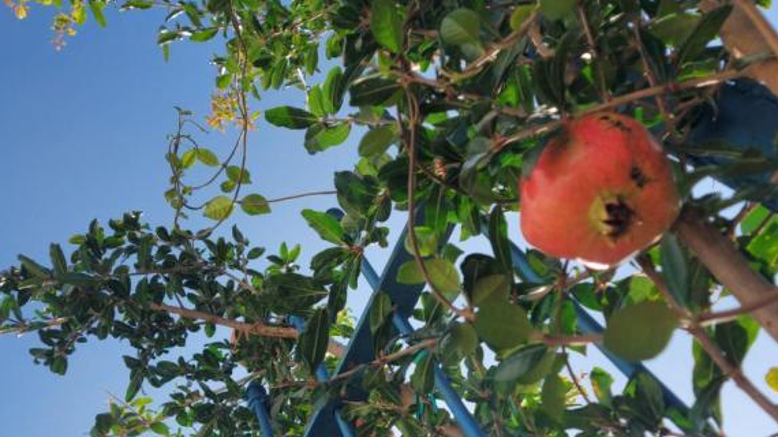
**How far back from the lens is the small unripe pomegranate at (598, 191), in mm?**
592 mm

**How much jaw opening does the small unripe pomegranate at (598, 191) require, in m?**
0.086 m

